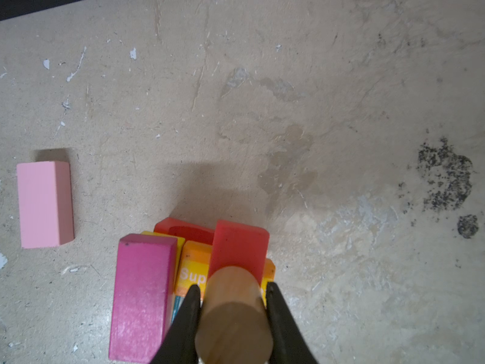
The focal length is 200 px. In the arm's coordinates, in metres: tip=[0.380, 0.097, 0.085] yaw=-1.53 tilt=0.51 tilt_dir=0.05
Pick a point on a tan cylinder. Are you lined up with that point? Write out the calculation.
Tan cylinder: pixel (234, 335)
Going straight down, the gripper lands at: (226, 298)
Gap right in the picture ~ 0.003 m
Gap up in the picture ~ 0.000 m
Picture right, in the arm's axes = (cos(yaw), sin(yaw)) = (cos(-1.53), sin(-1.53)) = (0.041, -0.999)
Picture up, in the arm's axes = (-sin(yaw), cos(yaw)) = (0.999, 0.041)
Move = gap right * picture right + gap up * picture up = 0.003 * (0.041, -0.999) + 0.000 * (0.999, 0.041) = (0.000, -0.003) m
Target = tip + move = (0.380, 0.097) + (0.000, -0.003) = (0.380, 0.094) m
Distance to move = sqrt(0.000**2 + (-0.003)**2) = 0.003 m
Lined up (within 0.02 m)? 0.003 < 0.02, so yes
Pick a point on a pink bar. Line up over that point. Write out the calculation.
Pink bar: pixel (44, 188)
Going straight down, the gripper lands at: (226, 298)
Gap right in the picture ~ -0.136 m
Gap up in the picture ~ 0.049 m
Picture right, in the arm's axes = (cos(yaw), sin(yaw)) = (cos(-1.53), sin(-1.53)) = (0.041, -0.999)
Picture up, in the arm's axes = (-sin(yaw), cos(yaw)) = (0.999, 0.041)
Move = gap right * picture right + gap up * picture up = -0.136 * (0.041, -0.999) + 0.049 * (0.999, 0.041) = (0.043, 0.138) m
Target = tip + move = (0.380, 0.097) + (0.043, 0.138) = (0.423, 0.235) m
Distance to move = sqrt(0.043**2 + 0.138**2) = 0.145 m
Lined up before moving (within 0.02 m)? 0.145 >= 0.02, so no
